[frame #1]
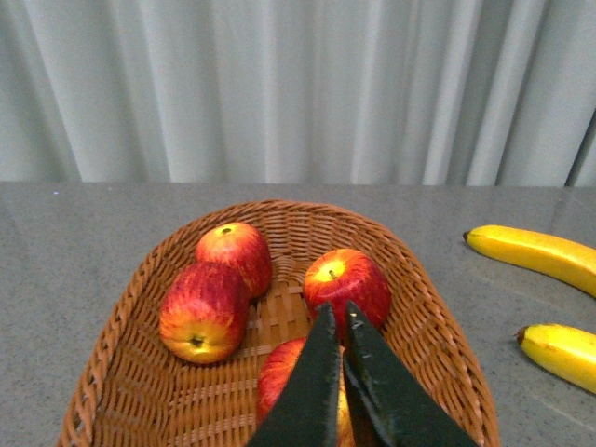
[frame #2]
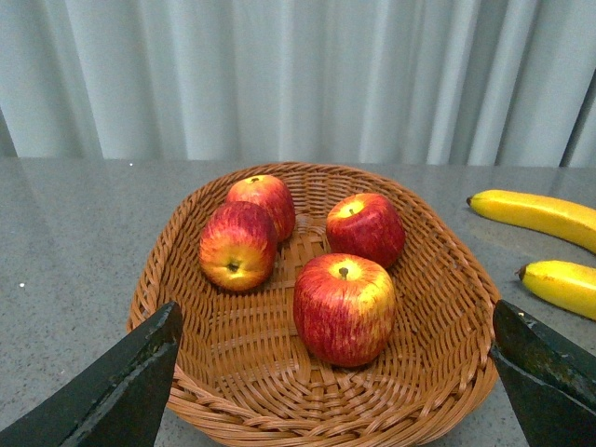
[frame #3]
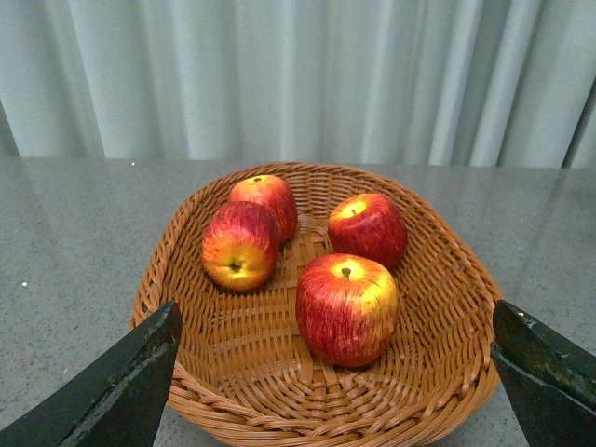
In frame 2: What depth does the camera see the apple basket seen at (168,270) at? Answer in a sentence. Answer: It's 27.3 centimetres away.
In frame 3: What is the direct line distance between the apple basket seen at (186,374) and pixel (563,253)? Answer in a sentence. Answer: I'd say 42.1 centimetres.
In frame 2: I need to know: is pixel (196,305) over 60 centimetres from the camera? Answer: No
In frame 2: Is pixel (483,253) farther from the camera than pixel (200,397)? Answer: Yes
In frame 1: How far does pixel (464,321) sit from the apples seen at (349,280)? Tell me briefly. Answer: roughly 15.1 centimetres
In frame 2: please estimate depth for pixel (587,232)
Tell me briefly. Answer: Approximately 40.6 centimetres.
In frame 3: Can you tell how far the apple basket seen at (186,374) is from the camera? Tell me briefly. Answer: Estimated at 18.1 centimetres.
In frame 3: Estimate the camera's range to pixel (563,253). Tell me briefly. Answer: 41.0 centimetres, roughly.
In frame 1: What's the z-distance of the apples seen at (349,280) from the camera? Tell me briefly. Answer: 27.5 centimetres or so.
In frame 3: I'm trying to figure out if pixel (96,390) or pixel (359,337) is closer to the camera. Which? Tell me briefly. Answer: pixel (96,390)
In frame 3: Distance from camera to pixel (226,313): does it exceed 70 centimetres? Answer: No
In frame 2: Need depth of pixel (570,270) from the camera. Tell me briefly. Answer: Maybe 32.2 centimetres.
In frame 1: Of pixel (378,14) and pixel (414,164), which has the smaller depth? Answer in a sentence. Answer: Pixel (378,14) sits closer.
